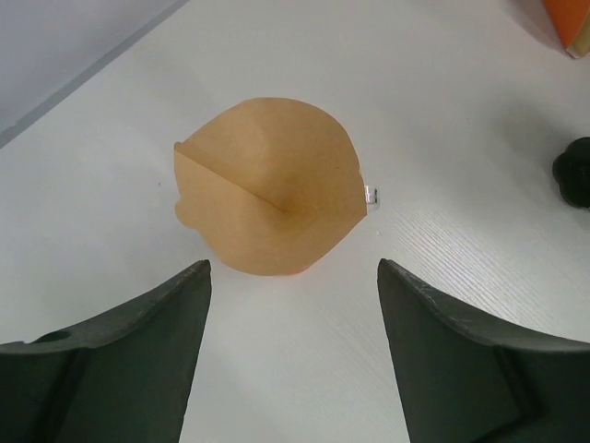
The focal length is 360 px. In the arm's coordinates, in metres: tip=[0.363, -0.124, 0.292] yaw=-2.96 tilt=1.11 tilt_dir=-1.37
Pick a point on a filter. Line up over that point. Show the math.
Filter: at (272, 188)
Spot straight below the gripper: (306, 292)
Error right in the picture ~ -0.022 m
Error up in the picture ~ 0.070 m
Picture right, in the arm's axes = (cos(yaw), sin(yaw)) = (cos(-2.96), sin(-2.96)) = (-0.984, -0.181)
Picture up, in the arm's axes = (-sin(yaw), cos(yaw)) = (0.181, -0.984)
Move = error right * picture right + error up * picture up = -0.022 * (-0.984, -0.181) + 0.070 * (0.181, -0.984) = (0.034, -0.065) m
Target = tip + move = (0.363, -0.124) + (0.034, -0.065) = (0.397, -0.189) m
Length of the move = sqrt(0.034**2 + (-0.065)**2) = 0.073 m
Lined up already (within 0.02 m)? 0.073 >= 0.02, so no
